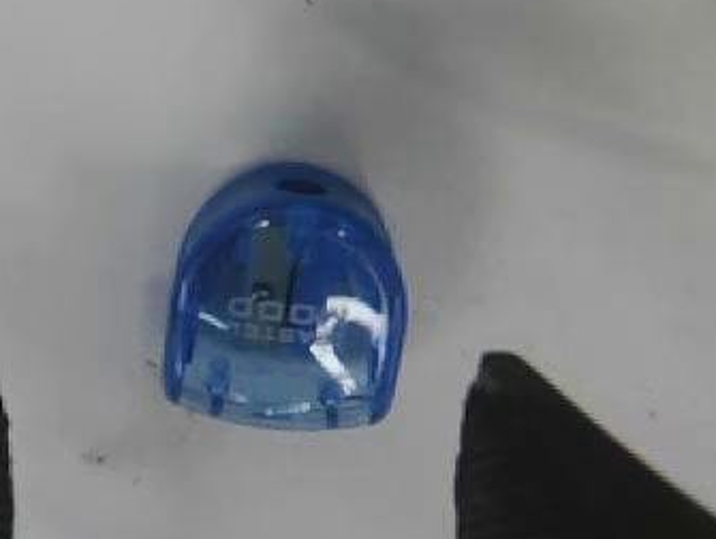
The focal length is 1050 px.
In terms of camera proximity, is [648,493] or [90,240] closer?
[648,493]

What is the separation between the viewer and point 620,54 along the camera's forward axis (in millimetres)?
165

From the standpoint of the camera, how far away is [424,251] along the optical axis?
0.575 feet

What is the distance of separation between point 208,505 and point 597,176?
88 millimetres

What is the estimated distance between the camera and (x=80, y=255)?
6.70 inches

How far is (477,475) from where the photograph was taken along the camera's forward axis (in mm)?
115

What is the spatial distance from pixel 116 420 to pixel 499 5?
3.72 inches

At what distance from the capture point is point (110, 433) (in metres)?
0.184

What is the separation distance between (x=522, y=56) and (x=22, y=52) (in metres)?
0.078

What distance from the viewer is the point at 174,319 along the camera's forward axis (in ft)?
0.523

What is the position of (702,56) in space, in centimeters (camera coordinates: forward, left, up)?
(16.7, -5.3, 3.3)

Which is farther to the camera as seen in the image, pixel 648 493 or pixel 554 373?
pixel 554 373

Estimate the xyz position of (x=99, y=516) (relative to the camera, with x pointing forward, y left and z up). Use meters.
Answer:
(0.190, 0.046, -0.044)

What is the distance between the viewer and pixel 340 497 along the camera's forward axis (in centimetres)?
19.2

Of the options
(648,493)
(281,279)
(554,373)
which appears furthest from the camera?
(554,373)

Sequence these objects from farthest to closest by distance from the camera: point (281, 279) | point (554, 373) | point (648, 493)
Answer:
point (554, 373), point (281, 279), point (648, 493)

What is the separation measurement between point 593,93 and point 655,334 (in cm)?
4.4

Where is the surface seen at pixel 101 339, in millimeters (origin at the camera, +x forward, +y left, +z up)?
(176, 43, -12)

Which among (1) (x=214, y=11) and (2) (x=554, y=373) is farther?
(2) (x=554, y=373)

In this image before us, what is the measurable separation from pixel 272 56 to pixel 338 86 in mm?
11

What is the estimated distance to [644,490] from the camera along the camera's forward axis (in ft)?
0.306

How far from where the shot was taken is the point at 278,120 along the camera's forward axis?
0.540 ft

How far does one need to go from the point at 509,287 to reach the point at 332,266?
37 mm
